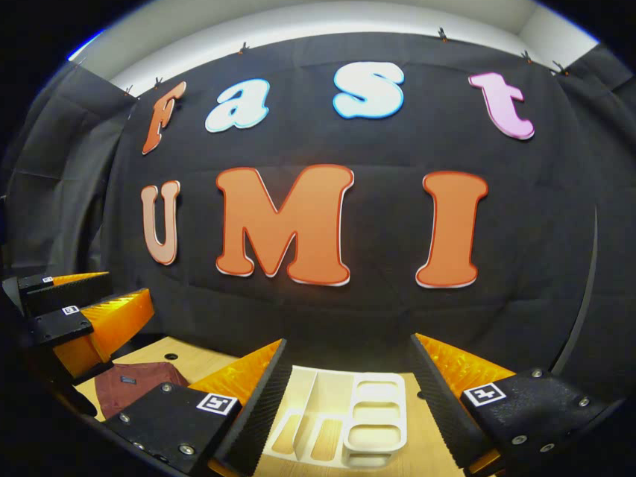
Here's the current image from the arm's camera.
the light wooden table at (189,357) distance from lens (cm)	67
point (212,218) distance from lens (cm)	58
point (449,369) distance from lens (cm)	9
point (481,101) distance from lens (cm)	39
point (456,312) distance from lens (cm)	47
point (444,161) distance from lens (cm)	43
